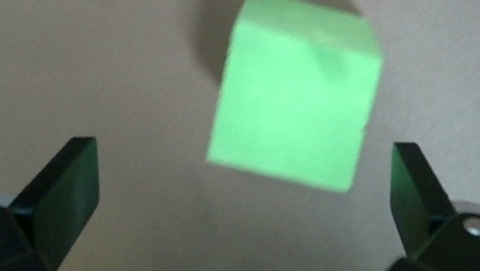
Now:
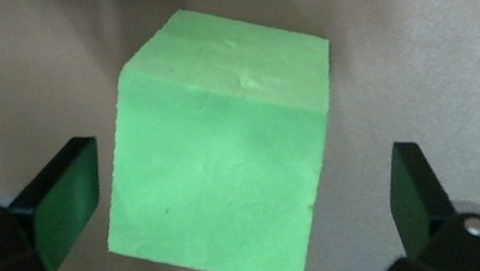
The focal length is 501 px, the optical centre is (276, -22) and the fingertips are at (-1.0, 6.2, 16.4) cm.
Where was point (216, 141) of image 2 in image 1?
[297, 79]
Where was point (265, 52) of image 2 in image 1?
[328, 21]
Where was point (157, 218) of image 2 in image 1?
[250, 134]
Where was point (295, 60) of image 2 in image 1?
[349, 28]
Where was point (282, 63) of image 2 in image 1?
[341, 29]
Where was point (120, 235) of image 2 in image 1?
[220, 147]
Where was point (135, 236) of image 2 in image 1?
[231, 148]
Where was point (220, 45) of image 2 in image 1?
[296, 14]
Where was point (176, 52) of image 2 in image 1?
[267, 15]
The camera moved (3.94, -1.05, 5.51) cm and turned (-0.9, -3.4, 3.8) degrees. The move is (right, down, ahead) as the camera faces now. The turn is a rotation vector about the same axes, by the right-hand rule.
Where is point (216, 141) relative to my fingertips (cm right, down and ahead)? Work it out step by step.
Same point in image 1: (297, 79)
Lens distortion: small
Without the rotation = (297, 79) rotated by (0.9, 3.4, -3.8) degrees = (333, 69)
Parallax in x = 333 - 216 = 117 px
Pixels from centre = 333 - 276 = 57 px
Depth = (focal length * move right - pixels from centre * move ahead) / parallax = (501 * 3.94 - 57 * 5.51) / 117 = (1973.94 - 314.07) / 117 = 1659.87 / 117 = 14.2 cm
Right of the camera = (x - centre x) * depth / focal length = (216 - 276) * 14.2 / 501 = -1.7 cm
Down from the camera = (y - centre y) * depth / focal length = (141 - (-22)) * 14.2 / 501 = 4.6 cm
From the fingertips = (right, down, depth) - fingertips = (-1.7, 4.6, 14.2) - (-1.0, 6.2, 16.4) = (-0.7, -1.6, -2.2) cm
Would the fingertips close on that exact spot? maybe
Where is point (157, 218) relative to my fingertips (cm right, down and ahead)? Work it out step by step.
Same point in image 1: (250, 134)
Lens distortion: small
Without the rotation = (250, 134) rotated by (0.9, 3.4, -3.8) degrees = (290, 126)
Parallax in x = 290 - 157 = 133 px
Pixels from centre = 290 - 276 = 14 px
Depth = (focal length * move right - pixels from centre * move ahead) / parallax = (501 * 3.94 - 14 * 5.51) / 133 = (1973.94 - 77.14) / 133 = 1896.8 / 133 = 14.3 cm
Right of the camera = (x - centre x) * depth / focal length = (157 - 276) * 14.3 / 501 = -3.4 cm
Down from the camera = (y - centre y) * depth / focal length = (218 - (-22)) * 14.3 / 501 = 6.9 cm
From the fingertips = (right, down, depth) - fingertips = (-3.4, 6.9, 14.3) - (-1.0, 6.2, 16.4) = (-2.4, 0.7, -2.1) cm
Would the fingertips close on that exact spot? maybe
